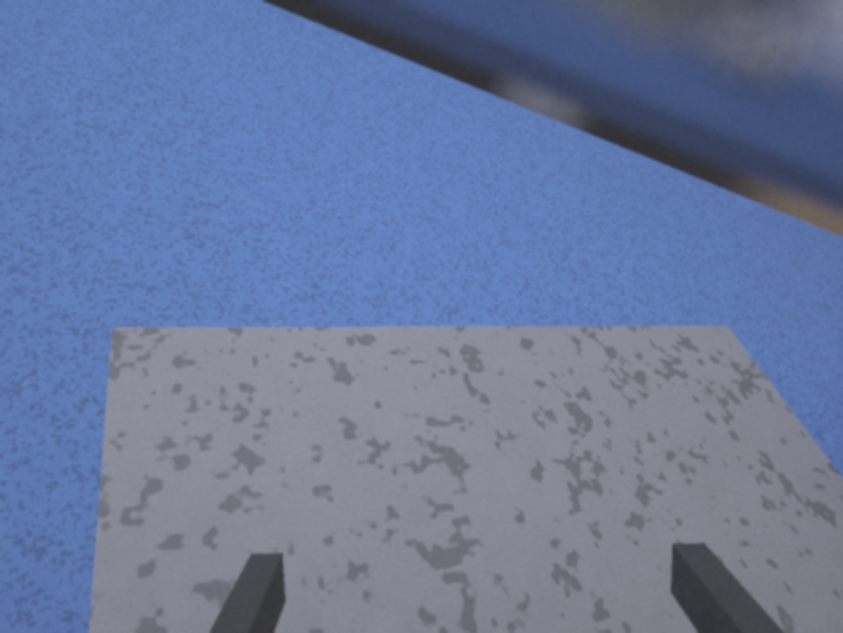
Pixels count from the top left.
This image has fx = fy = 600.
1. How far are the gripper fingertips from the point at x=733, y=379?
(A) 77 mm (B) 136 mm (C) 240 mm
C
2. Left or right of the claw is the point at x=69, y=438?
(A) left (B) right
A
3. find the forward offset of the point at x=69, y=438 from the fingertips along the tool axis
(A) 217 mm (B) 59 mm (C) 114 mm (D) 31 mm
B
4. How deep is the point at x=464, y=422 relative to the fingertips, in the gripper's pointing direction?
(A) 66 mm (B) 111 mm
B
